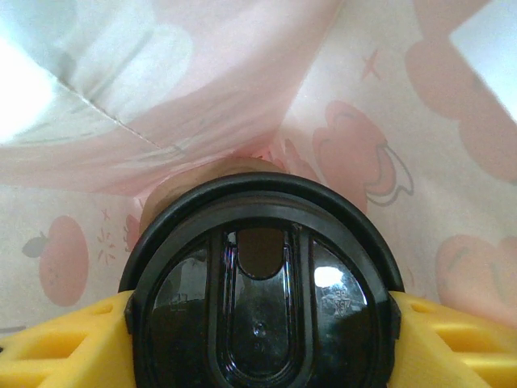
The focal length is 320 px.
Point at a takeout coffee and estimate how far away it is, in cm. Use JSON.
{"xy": [258, 267], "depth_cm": 8.4}
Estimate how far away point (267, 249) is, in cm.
8.5
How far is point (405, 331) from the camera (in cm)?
7.8
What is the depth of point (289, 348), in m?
0.08
